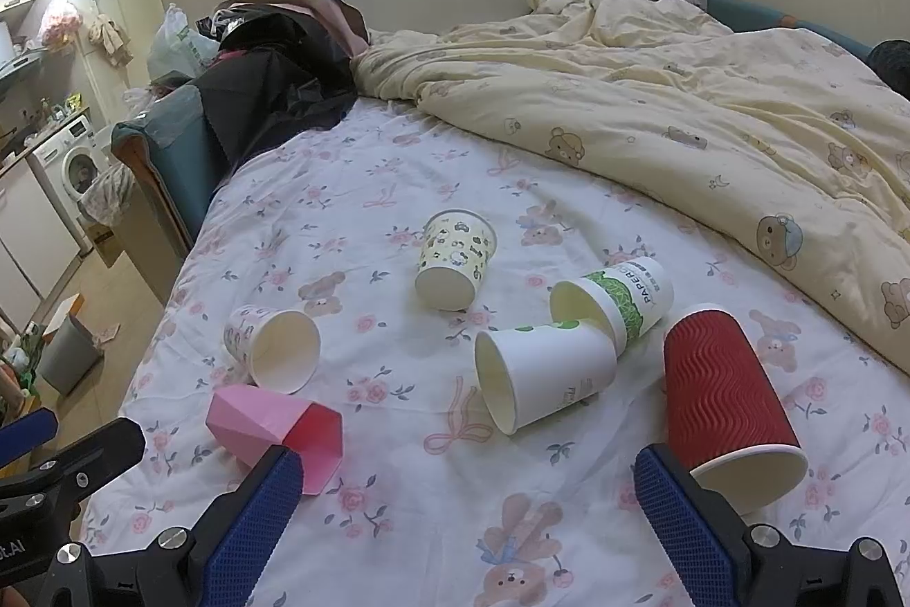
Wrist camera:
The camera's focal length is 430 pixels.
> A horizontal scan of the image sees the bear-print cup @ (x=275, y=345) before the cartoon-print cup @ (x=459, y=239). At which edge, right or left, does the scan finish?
Right
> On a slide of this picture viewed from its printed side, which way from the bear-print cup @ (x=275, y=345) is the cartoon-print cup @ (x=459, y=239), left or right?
Right
